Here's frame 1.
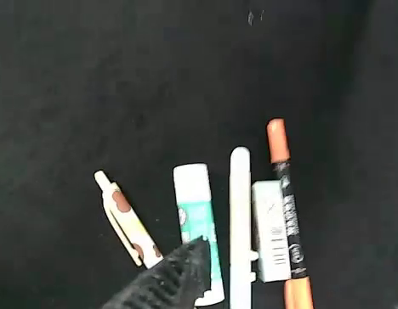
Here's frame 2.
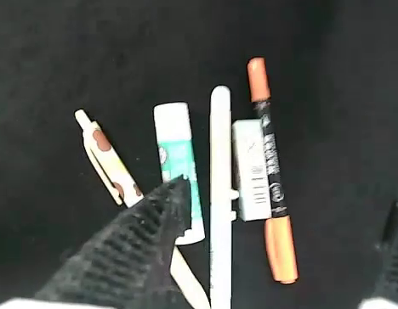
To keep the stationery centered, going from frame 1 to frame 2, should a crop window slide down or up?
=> Up
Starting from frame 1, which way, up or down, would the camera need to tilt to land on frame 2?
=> Down
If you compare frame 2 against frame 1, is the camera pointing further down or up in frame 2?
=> Down
